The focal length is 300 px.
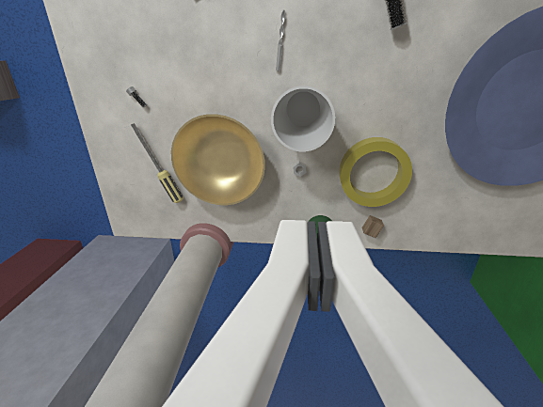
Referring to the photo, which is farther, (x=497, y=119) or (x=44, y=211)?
(x=44, y=211)

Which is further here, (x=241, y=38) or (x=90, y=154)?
(x=90, y=154)

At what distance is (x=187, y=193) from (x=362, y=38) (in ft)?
1.143

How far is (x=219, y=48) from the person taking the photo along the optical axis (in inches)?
16.08

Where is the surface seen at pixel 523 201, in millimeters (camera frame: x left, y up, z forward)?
(-399, 3, 458)

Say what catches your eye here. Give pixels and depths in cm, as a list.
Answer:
- screwdriver [162,173]: 48.2 cm
- bowl [217,159]: 47.5 cm
- nut [301,172]: 46.8 cm
- cup [302,118]: 43.4 cm
- bolt [135,96]: 44.0 cm
- block [373,226]: 48.1 cm

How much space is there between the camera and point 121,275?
143.0 cm

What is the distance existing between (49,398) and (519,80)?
136.8cm

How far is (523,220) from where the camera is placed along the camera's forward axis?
0.472 meters

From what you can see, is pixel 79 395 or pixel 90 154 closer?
pixel 90 154

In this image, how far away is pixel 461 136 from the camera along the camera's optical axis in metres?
0.412

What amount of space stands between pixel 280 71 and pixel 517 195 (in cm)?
41.1

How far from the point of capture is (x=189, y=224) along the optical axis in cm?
54.0

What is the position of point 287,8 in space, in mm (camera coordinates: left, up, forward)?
(-20, 244, 380)

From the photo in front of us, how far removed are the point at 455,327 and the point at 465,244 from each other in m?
1.700

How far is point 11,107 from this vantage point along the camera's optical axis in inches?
57.71

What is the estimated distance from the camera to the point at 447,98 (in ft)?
1.329

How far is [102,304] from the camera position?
1269mm
